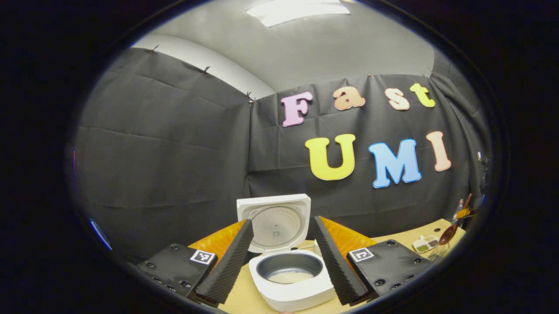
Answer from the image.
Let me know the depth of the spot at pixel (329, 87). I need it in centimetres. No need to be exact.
103 cm
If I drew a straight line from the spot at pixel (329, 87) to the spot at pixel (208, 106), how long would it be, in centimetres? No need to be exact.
104 cm
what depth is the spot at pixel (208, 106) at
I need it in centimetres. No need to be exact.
94 cm
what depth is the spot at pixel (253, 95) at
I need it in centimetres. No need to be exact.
159 cm
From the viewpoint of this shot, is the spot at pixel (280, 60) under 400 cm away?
yes
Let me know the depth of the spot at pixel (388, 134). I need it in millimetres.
693 mm
